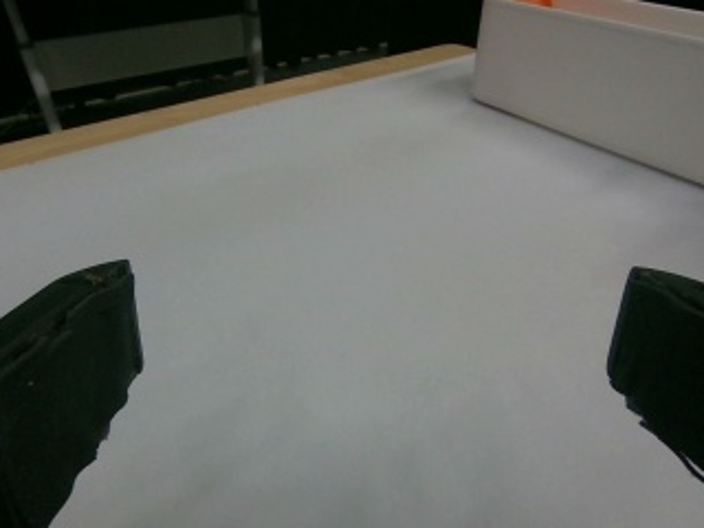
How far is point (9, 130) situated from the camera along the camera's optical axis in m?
1.707

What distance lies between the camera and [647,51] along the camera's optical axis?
0.351 metres

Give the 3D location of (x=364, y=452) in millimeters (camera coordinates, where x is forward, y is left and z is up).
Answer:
(187, -5, -74)

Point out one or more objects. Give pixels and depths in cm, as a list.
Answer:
- tray (634, 100): 37.2 cm

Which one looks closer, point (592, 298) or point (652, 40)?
point (592, 298)

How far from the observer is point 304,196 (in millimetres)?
331

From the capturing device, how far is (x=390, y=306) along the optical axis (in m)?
0.251

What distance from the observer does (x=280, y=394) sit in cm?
20.6

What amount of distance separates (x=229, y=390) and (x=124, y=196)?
18.5 centimetres

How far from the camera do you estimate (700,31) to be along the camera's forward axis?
39.7 centimetres

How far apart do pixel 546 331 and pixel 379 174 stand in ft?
0.564

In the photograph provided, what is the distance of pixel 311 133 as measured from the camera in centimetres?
41.2

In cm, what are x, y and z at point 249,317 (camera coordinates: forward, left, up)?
(24.0, 5.2, -2.7)

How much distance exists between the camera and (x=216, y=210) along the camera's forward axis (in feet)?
1.028

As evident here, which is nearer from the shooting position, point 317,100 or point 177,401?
point 177,401

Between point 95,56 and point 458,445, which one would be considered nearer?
point 458,445

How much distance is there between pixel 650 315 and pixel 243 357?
17.6cm

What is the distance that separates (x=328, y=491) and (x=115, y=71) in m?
1.782
